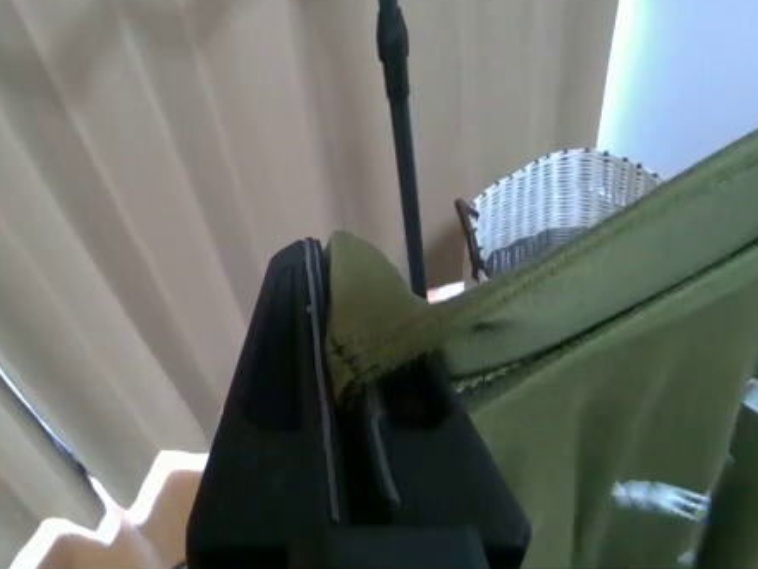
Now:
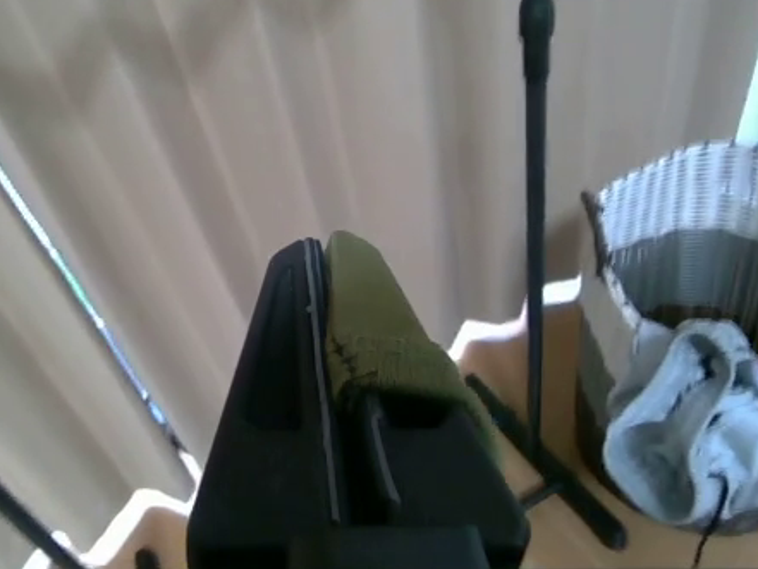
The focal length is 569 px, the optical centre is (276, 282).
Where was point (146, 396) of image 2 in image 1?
[46, 425]
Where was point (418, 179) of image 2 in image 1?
[309, 193]
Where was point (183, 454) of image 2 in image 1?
[92, 482]
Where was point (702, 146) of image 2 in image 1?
[562, 152]
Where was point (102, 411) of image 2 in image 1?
[0, 446]
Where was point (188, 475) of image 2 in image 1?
[99, 503]
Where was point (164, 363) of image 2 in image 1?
[64, 391]
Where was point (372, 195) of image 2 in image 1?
[265, 209]
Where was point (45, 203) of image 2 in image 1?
out of view
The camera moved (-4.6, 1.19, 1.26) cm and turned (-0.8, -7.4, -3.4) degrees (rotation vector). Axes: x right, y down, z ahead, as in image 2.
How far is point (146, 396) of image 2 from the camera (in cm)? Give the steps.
In image 1: (46, 425)
Lens distortion: small
Without the rotation = (46, 425) rotated by (0.8, 7.4, 3.4) degrees = (121, 400)
Disparity in x = 121 - 146 = -25 px
Pixels from centre = 121 - 276 = -155 px
Depth = (focal length × move right - pixels from centre × move ahead) / disparity = (569 × (-4.6) - (-155) × 1.26) / (-25) = (-2617.4 - (-195.3)) / (-25) = -2422.1 / (-25) = 96.9 cm
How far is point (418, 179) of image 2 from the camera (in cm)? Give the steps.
In image 1: (309, 193)
Lens distortion: small
Without the rotation = (309, 193) rotated by (0.8, 7.4, 3.4) degrees = (389, 188)
Disparity in x = 389 - 418 = -29 px
Pixels from centre = 389 - 276 = 113 px
Depth = (focal length × move right - pixels from centre × move ahead) / disparity = (569 × (-4.6) - 113 × 1.26) / (-29) = (-2617.4 - 142.38) / (-29) = -2759.78 / (-29) = 95.2 cm
